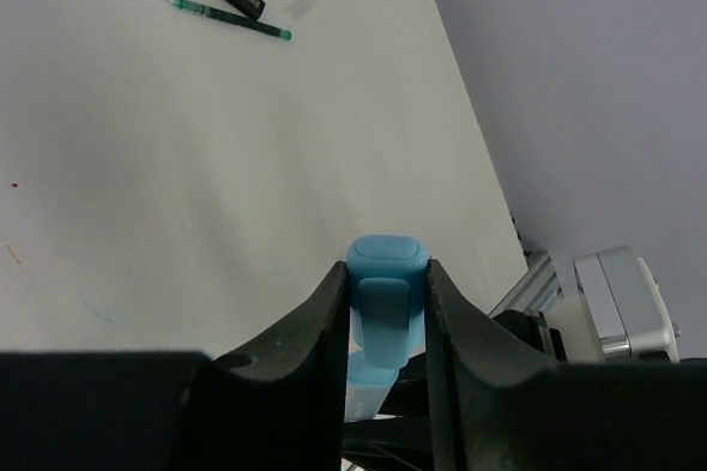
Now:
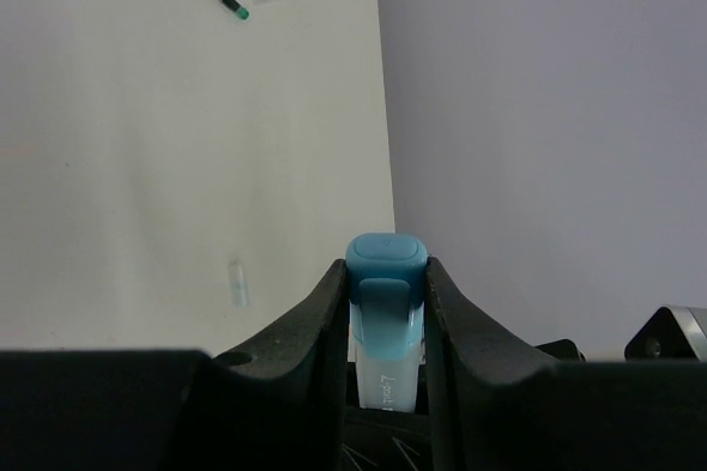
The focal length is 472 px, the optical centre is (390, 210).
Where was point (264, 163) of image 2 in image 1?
[342, 163]
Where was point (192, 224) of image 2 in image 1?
[291, 238]
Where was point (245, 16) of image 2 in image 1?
[288, 37]
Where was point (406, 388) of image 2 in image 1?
hidden
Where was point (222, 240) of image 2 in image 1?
[321, 243]
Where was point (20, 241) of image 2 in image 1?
[165, 292]
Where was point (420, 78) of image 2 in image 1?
[483, 19]
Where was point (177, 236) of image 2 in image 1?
[282, 252]
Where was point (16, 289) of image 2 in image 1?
[172, 327]
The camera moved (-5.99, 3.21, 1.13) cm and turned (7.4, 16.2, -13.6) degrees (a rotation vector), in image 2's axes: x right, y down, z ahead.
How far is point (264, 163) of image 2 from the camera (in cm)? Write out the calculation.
Same point in image 1: (342, 163)
Lens distortion: small
Without the rotation = (342, 163) rotated by (-7.4, -16.2, 13.6) degrees = (207, 196)
Parallax in x = 207 − 264 = -57 px
Pixels from centre = 207 − 390 = -183 px
Depth = (focal length × move right − pixels from centre × move ahead) ÷ parallax = (472 × (-5.99) − (-183) × 1.13) ÷ (-57) = (-2827.28 − (-206.79)) ÷ (-57) = -2620.49 ÷ (-57) = 46.0 cm
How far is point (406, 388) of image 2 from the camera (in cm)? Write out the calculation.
Same point in image 1: hidden, so can't triangulate
Depth ≈ 18.3 cm
